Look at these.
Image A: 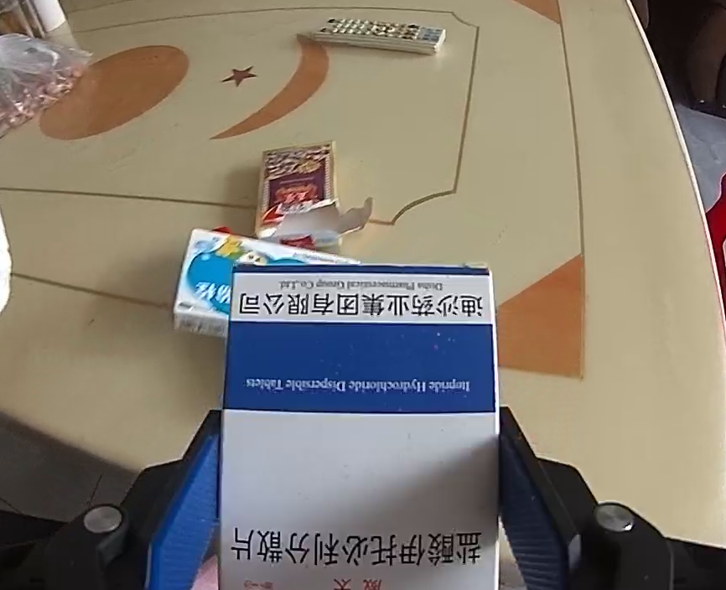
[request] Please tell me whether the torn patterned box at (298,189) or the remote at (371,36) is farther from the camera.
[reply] remote
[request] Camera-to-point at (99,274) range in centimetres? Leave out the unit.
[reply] 38.2
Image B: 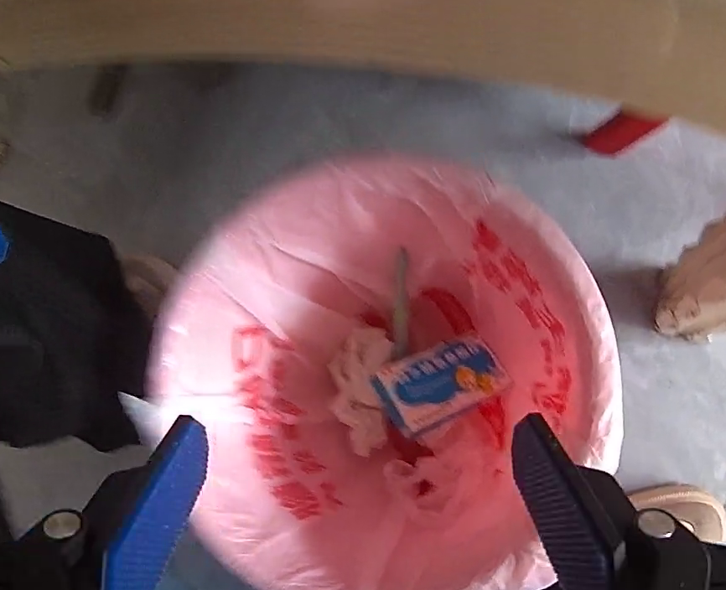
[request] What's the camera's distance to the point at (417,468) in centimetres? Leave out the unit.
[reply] 40.5
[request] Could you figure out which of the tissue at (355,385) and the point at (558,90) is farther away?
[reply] tissue at (355,385)
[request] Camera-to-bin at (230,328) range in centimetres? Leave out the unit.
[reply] 34.2
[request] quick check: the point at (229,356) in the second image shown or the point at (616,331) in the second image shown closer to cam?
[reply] point at (229,356) in the second image shown
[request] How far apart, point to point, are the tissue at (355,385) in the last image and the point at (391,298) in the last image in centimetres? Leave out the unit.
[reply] 8.4
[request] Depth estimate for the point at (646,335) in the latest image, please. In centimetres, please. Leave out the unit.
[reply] 47.2
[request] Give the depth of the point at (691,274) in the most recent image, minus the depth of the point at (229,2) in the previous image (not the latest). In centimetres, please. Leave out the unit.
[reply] -27.4
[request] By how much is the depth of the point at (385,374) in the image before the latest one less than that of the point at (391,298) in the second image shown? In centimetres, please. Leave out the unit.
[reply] 32.8
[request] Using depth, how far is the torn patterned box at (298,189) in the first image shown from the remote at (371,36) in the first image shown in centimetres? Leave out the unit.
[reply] 24.8
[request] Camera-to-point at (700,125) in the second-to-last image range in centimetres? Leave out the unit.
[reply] 110.6
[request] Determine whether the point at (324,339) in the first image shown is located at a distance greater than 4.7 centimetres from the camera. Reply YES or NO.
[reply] YES.
